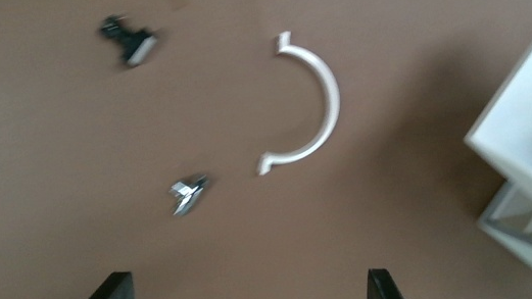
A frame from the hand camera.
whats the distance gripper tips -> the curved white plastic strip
386 millimeters
